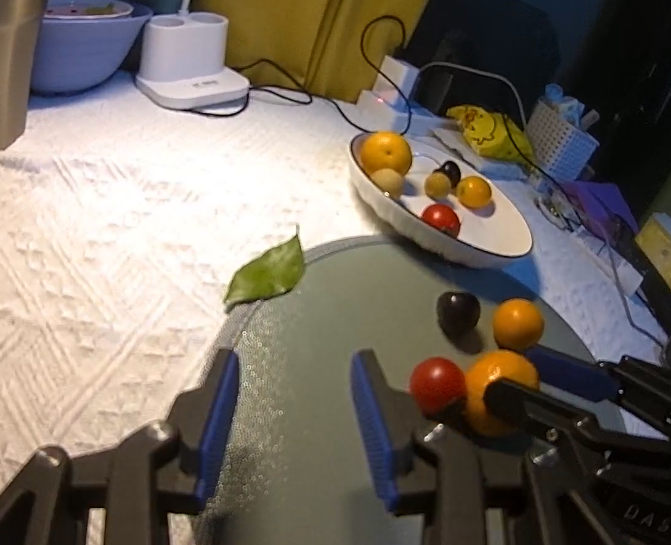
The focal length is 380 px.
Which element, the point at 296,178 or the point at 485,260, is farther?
the point at 296,178

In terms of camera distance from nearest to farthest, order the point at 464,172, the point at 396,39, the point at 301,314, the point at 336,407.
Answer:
the point at 336,407
the point at 301,314
the point at 464,172
the point at 396,39

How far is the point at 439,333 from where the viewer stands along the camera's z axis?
8.62 inches

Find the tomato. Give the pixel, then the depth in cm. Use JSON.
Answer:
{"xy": [436, 384], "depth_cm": 16.6}

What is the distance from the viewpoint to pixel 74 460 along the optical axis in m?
0.06

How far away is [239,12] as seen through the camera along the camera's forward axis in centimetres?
33.4

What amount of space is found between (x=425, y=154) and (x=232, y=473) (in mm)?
336

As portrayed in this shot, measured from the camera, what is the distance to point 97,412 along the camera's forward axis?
0.382 feet

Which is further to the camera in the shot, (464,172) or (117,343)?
(464,172)

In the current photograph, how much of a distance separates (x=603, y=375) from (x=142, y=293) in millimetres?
235

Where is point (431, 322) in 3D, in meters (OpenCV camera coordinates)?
(0.058, 0.030, 0.223)

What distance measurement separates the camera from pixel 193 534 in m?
0.10

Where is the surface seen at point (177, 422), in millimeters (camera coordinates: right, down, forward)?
(-36, 36, 78)

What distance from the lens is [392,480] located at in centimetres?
6.9

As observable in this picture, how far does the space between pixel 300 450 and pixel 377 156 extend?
22.9cm

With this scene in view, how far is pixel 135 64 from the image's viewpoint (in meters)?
0.32

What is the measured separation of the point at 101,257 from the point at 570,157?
25.10 inches

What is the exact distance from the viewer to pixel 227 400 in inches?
3.70
